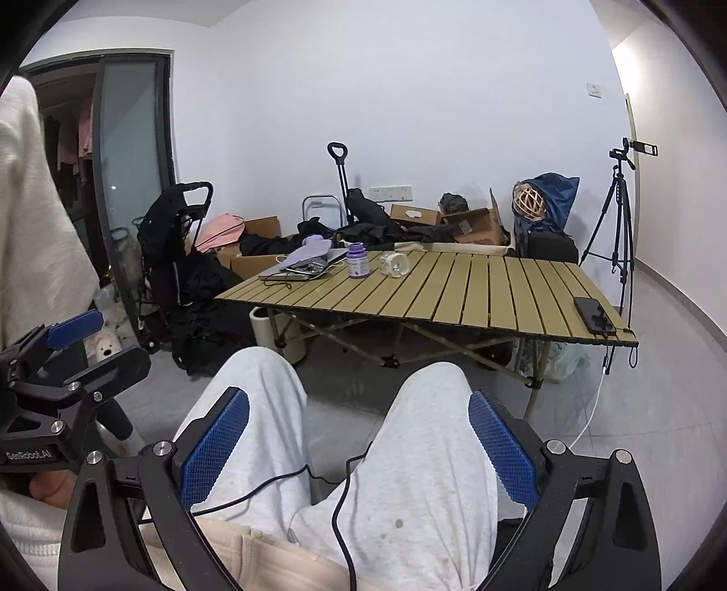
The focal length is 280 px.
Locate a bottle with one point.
(356, 260)
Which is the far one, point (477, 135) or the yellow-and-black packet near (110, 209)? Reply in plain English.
This image doesn't seem to have a yellow-and-black packet in it.
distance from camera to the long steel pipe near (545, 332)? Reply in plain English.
No long steel pipe in view, so I can't say.
